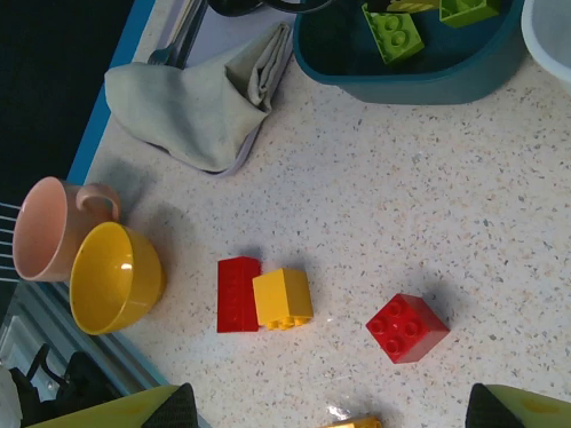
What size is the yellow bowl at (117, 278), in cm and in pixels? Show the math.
True size: about 11.0 cm
Opposite edges: (87, 333), (140, 234)
Apparent size = sqrt((140 - 87)^2 + (333 - 234)^2) = 112 px
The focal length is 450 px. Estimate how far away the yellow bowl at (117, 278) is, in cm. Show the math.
Distance from the camera = focal length * true size / apparent size = 450 * 11.0 / 112 = 44.2 cm
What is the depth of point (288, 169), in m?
0.40
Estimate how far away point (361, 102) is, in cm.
37.1
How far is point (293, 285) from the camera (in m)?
0.35
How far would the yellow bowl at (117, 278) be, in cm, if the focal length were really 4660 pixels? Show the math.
Distance from the camera = focal length * true size / apparent size = 4660 * 11.0 / 112 = 457.7 cm
